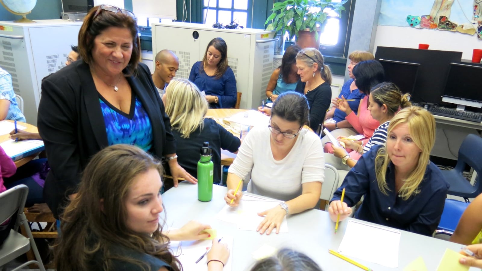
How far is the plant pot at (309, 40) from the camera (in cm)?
419.9
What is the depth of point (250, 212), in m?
1.525
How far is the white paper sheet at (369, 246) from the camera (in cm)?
136.8
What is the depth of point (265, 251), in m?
1.281
